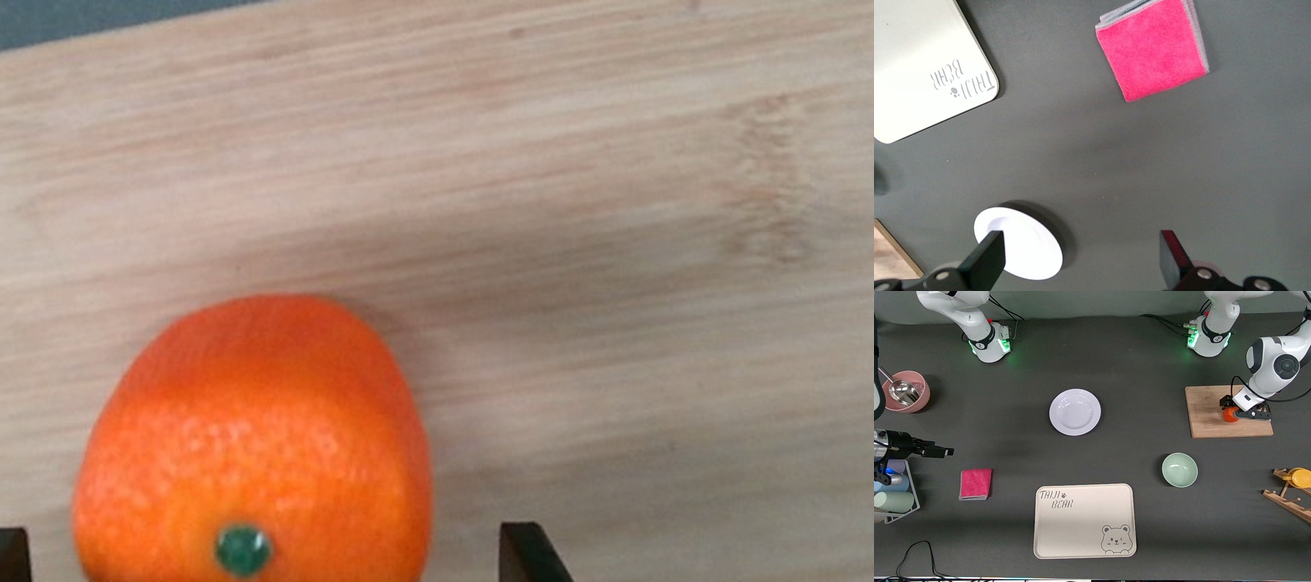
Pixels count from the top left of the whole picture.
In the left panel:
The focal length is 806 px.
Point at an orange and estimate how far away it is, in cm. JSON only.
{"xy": [256, 483], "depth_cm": 12.8}
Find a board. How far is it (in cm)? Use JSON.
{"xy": [583, 225], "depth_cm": 17.0}
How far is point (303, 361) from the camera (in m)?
0.141
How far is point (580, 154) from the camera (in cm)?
16.7
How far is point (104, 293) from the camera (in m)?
0.179
